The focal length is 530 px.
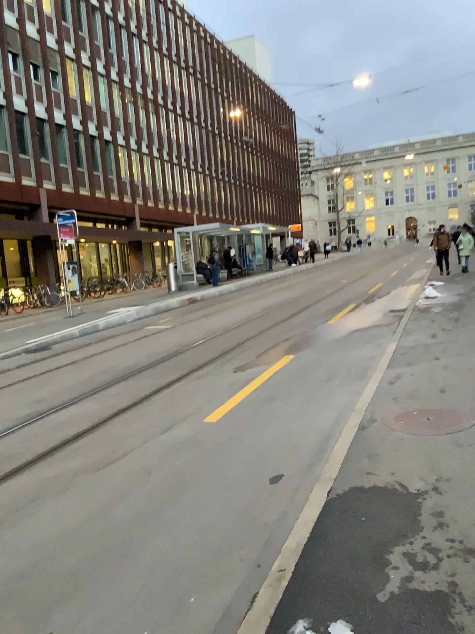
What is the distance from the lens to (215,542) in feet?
10.2

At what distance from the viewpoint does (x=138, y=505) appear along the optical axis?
3713mm

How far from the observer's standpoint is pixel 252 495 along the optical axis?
3662mm

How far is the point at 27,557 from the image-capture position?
3158mm

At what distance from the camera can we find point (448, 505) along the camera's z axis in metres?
3.01

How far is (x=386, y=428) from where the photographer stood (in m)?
4.36

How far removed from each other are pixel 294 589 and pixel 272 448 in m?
2.00

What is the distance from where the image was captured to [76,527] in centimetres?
348

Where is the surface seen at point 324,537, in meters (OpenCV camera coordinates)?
(0.48, 1.24, 2.88)

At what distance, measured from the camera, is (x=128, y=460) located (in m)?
4.56

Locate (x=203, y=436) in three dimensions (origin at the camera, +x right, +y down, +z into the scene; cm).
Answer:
(-32, 119, 498)

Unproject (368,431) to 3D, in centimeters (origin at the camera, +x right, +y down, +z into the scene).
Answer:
(109, 100, 436)

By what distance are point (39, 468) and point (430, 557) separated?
3.29 m

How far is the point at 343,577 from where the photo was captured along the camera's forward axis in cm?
248

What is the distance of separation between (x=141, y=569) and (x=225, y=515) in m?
0.68
